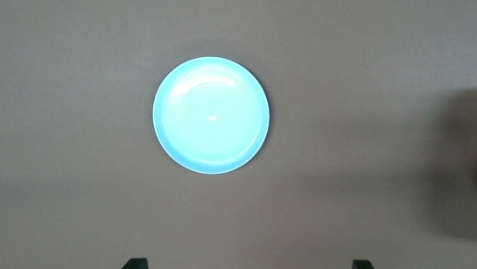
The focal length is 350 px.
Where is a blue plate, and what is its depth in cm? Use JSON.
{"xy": [210, 115], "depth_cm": 55.8}
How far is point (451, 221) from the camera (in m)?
0.587
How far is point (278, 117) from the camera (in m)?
0.564
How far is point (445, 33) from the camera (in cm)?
54.2
